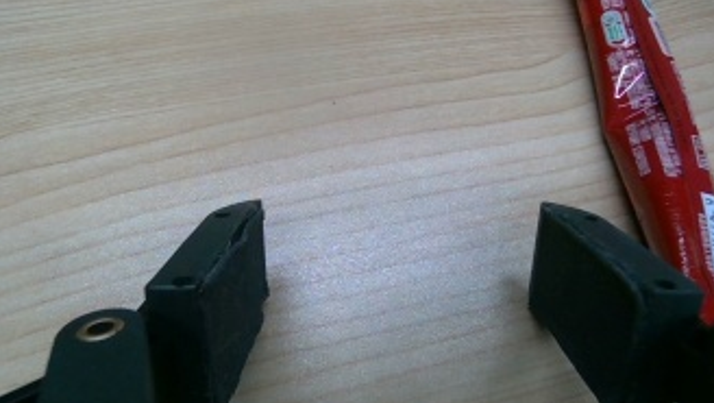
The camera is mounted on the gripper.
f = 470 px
1. Now find how far point (255,223) is from the red sachet at (656,133).
A: 10.2 centimeters
B: 6.6 centimeters
C: 15.9 centimeters
A
2. Point (255,223) and the red sachet at (656,133): how much farther off is the second one?
A: 3.2 centimeters
B: 11.0 centimeters
C: 6.0 centimeters
A
3. Compare the depth of point (5,236) and point (94,88). Which is farther?
A: point (94,88)
B: point (5,236)
A
4. distance from camera to point (297,382)?
A: 5.4 centimeters
B: 9.9 centimeters
B
5. Which has more distance from the camera: point (253,40) or point (277,179)?
A: point (253,40)
B: point (277,179)
A
